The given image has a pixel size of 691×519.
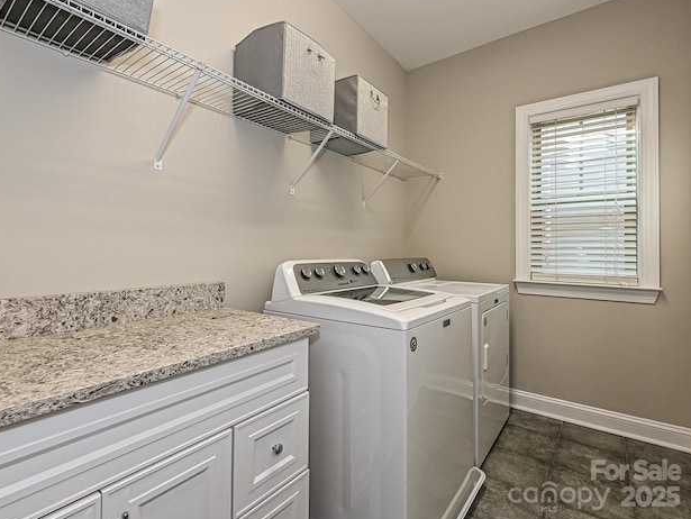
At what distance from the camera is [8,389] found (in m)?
0.63

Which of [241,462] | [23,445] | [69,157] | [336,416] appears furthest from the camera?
[336,416]

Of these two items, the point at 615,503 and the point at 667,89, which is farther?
the point at 667,89

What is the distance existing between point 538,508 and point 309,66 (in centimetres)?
219

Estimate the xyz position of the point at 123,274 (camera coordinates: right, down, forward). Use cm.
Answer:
(-78, 5, 124)

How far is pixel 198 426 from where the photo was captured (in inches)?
33.6

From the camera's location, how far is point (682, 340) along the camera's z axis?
2.04 metres

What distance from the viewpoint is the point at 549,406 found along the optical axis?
243 cm

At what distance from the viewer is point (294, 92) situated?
1405 millimetres

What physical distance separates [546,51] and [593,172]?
913 millimetres

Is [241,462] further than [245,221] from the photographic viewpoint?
No

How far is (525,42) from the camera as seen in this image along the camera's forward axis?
2.50m

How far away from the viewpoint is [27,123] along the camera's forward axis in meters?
1.04

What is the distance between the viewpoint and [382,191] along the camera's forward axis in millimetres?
2710

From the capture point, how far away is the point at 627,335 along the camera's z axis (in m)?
2.19

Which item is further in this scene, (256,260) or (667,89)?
(667,89)

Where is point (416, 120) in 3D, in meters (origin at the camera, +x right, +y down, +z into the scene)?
(0.60, -1.18, 3.01)

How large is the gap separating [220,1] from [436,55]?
187cm

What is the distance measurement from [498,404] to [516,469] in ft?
1.17

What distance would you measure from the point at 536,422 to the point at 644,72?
7.49 ft

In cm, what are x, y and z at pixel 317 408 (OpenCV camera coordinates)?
(-11, 61, 146)

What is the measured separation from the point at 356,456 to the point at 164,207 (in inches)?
47.2

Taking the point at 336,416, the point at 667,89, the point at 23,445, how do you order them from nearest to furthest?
the point at 23,445
the point at 336,416
the point at 667,89
